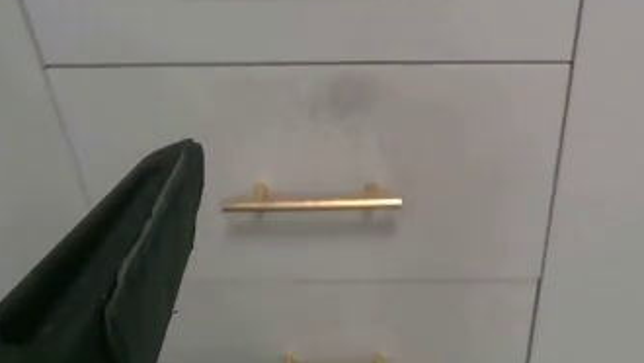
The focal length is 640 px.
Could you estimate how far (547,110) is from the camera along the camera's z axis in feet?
1.62

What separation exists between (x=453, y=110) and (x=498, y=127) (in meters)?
0.04

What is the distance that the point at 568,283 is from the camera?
0.62 metres

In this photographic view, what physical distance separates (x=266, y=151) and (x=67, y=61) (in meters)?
0.16

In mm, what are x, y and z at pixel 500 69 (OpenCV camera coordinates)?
(137, -86, 474)

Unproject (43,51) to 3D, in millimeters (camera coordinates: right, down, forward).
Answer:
(-204, -97, 497)

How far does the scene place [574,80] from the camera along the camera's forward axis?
1.561 feet

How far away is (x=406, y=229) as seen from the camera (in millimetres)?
584

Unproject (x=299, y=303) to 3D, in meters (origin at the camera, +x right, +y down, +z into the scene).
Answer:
(-0.021, 0.123, 0.657)

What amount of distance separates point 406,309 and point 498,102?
256mm

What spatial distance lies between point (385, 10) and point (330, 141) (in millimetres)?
123

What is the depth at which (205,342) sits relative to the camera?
0.71 m

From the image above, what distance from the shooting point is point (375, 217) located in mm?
575

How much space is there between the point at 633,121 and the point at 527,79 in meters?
0.10

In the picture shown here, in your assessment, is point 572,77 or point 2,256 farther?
point 2,256

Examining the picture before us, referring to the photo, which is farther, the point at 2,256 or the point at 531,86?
the point at 2,256

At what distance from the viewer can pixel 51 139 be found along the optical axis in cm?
54.8

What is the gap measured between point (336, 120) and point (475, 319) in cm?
28.3

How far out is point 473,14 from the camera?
17.68 inches

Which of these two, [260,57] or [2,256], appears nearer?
[260,57]

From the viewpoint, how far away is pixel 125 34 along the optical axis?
0.48m
